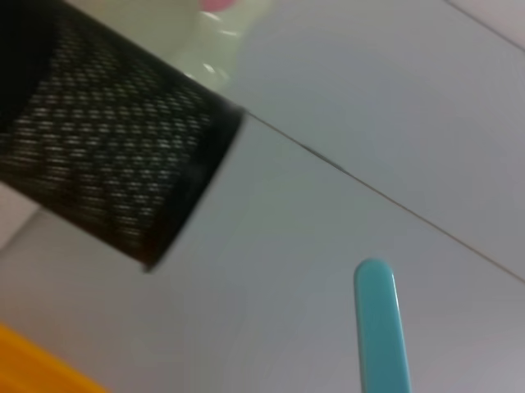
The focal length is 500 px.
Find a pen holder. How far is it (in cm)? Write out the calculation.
Pixel: (106, 155)
Edges: (37, 202), (134, 44)
Size in pixels = √((134 - 37)² + (202 - 44)²) = 185 px
Actual size ≈ 7.4 cm
Depth = focal length · actual size / size in pixels = 500 · 7.4 / 185 = 20.0 cm
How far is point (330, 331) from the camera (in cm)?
41.2
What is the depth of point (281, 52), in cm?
56.5
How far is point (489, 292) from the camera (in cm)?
49.9
